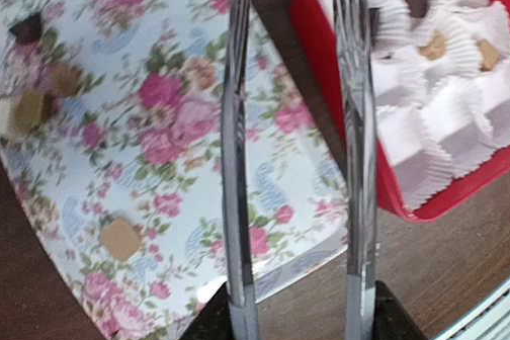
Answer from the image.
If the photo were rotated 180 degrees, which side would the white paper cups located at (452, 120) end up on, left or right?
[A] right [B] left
[B] left
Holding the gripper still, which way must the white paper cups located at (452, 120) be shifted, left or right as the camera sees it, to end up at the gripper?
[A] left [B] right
[A] left
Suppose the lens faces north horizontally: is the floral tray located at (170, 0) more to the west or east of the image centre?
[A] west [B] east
[A] west
